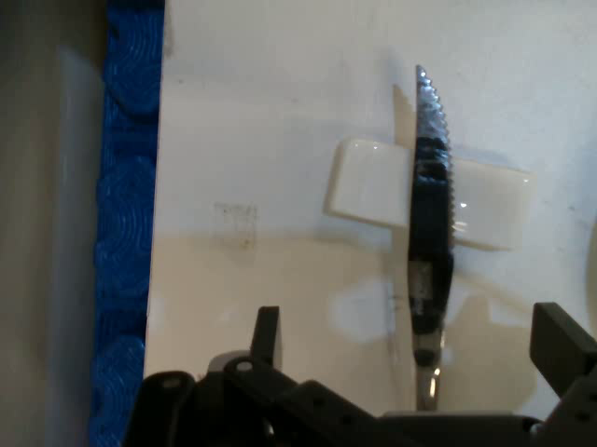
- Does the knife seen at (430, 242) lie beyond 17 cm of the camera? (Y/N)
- Y.
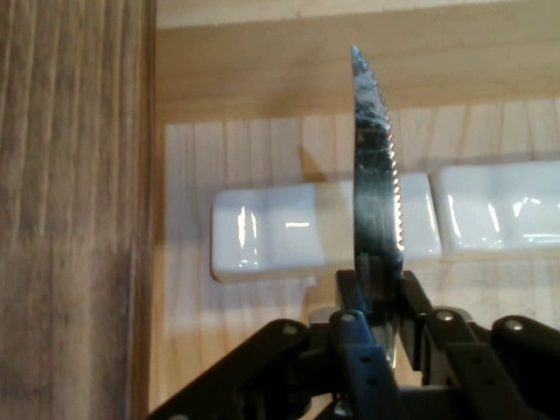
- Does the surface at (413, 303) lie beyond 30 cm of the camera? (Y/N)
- N.
